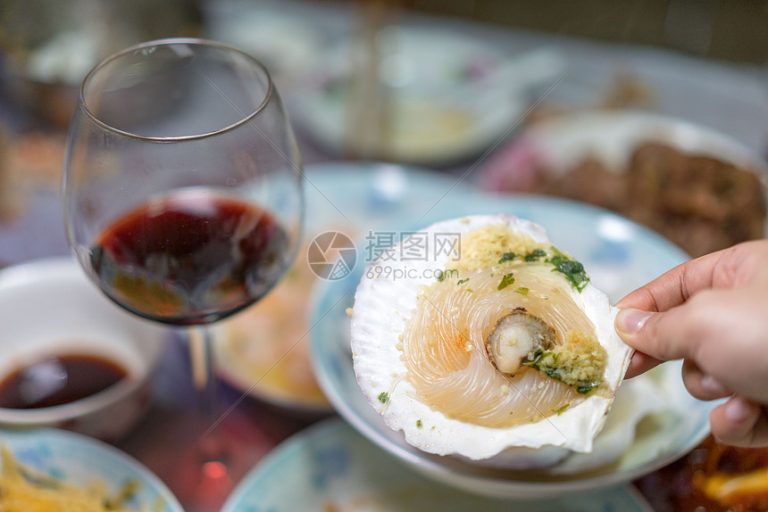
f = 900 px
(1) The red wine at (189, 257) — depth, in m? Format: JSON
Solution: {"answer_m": 0.430}
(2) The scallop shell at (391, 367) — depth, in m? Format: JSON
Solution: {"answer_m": 0.349}
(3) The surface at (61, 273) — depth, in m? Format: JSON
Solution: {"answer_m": 0.580}
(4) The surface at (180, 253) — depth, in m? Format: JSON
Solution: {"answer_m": 0.427}
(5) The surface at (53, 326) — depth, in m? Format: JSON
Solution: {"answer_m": 0.579}
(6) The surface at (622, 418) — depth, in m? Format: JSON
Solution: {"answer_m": 0.447}
